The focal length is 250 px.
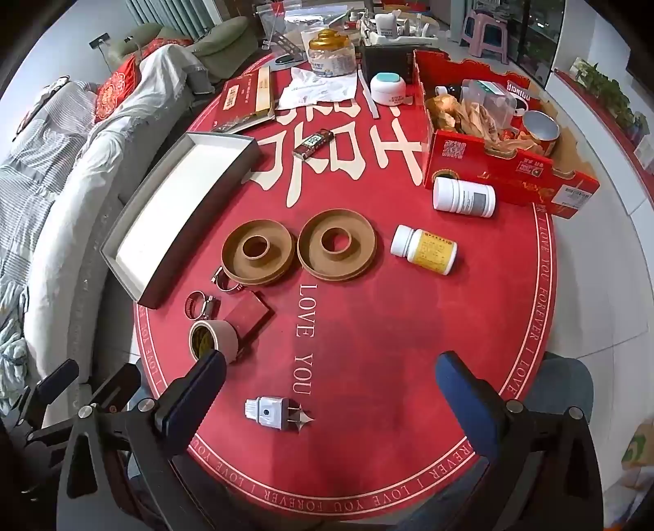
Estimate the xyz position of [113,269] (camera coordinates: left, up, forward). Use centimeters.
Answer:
(34.9, 1.6, 29.5)

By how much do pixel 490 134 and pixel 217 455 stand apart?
1.770 ft

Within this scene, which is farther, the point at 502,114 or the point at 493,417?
the point at 502,114

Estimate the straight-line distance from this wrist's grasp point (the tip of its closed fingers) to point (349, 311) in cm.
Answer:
12.1

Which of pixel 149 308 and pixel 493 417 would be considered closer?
pixel 493 417

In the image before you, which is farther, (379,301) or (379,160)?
(379,160)

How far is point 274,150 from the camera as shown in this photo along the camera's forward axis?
35.0 cm

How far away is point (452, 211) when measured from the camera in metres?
0.257

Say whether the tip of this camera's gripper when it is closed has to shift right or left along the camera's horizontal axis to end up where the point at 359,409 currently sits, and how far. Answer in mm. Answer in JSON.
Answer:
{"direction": "right", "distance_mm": 26}

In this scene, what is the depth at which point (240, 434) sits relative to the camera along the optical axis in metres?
0.219

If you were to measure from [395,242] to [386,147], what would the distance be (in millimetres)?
174

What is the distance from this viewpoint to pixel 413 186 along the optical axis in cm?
28.8

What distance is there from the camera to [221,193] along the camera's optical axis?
0.316 meters

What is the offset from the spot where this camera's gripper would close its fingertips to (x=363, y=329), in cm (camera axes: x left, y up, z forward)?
(-3.2, -1.2, 11.1)

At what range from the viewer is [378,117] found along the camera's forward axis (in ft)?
1.132

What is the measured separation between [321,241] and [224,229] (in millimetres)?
143

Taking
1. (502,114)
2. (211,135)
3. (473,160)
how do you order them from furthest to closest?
(211,135) > (502,114) > (473,160)

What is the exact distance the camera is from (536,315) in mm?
210

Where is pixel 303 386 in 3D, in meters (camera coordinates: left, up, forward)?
(0.025, -0.104, 0.230)

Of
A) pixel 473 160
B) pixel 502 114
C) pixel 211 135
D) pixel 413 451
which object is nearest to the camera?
pixel 413 451

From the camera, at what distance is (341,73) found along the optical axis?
0.409m

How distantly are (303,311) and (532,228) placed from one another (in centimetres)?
30.6

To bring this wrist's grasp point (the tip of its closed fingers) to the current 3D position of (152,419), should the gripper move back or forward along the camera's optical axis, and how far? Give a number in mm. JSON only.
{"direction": "back", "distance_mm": 70}

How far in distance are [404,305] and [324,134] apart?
0.271m

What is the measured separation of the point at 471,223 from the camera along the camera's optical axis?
0.849 ft

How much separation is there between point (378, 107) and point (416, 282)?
1.051 ft

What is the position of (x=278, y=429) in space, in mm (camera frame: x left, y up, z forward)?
(51, -150, 217)
